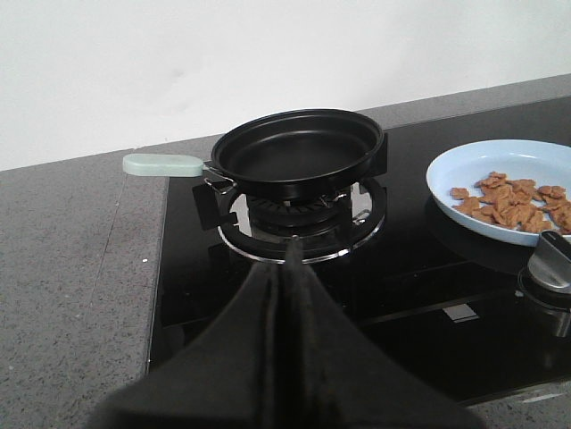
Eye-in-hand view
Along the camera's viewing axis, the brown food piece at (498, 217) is 40 centimetres out.
